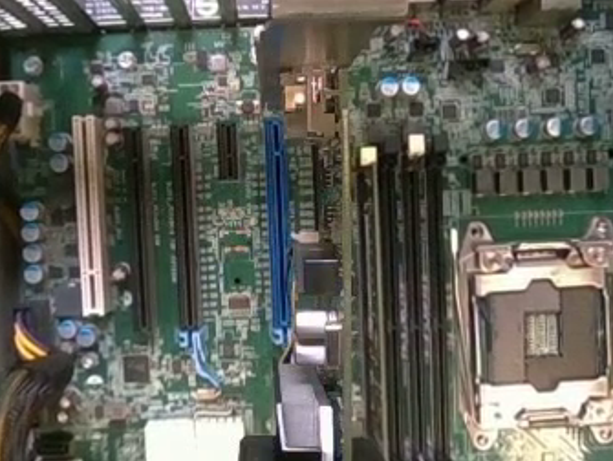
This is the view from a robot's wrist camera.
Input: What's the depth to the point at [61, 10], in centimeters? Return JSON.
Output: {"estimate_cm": 27.6}
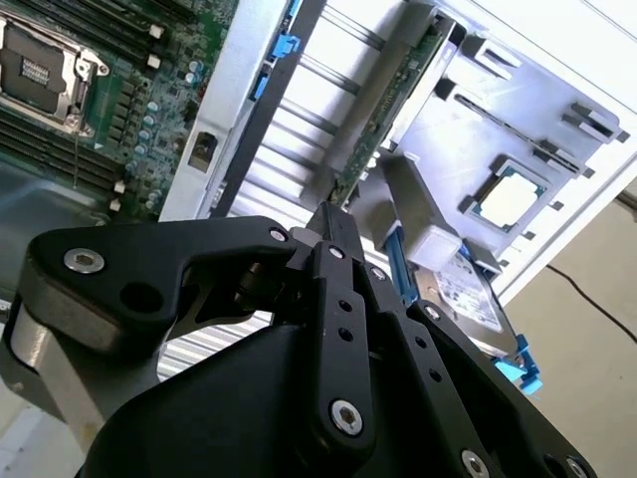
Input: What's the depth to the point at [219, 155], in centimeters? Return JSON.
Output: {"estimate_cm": 18.9}
